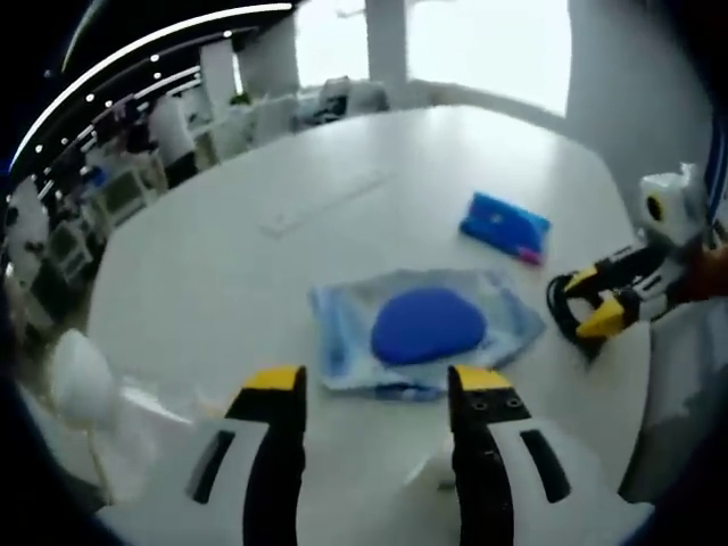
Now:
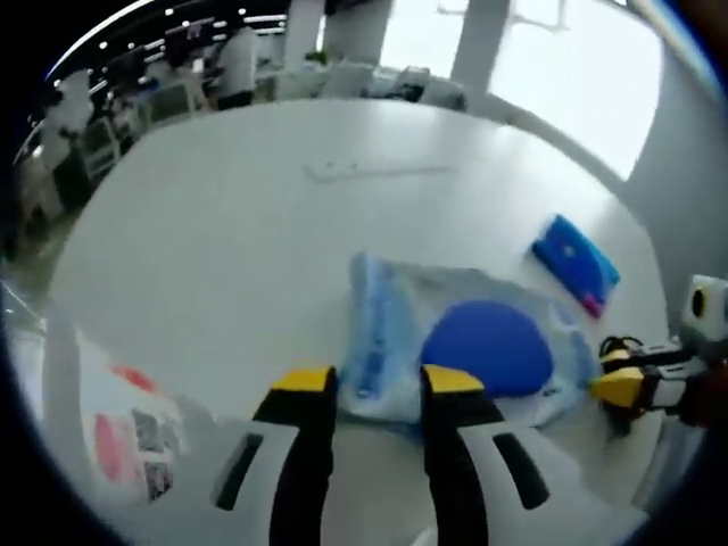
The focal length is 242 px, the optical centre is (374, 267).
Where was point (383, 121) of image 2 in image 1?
[318, 153]
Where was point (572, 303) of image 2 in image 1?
[508, 262]
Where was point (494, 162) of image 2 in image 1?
[420, 156]
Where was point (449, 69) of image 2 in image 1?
[367, 71]
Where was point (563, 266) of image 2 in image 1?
[493, 234]
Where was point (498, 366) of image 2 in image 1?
[434, 335]
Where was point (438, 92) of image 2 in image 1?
[362, 96]
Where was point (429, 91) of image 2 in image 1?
[353, 98]
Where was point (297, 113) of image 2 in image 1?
[238, 171]
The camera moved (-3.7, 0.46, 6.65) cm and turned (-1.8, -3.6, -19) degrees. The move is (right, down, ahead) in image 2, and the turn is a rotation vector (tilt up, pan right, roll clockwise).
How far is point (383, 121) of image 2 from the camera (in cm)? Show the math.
In image 1: (318, 153)
Lens distortion: too large to triangulate
Depth by eye ≈ 52.4 cm
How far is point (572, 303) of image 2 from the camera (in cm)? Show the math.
In image 1: (508, 262)
Lens distortion: too large to triangulate
Depth by eye ≈ 20.3 cm
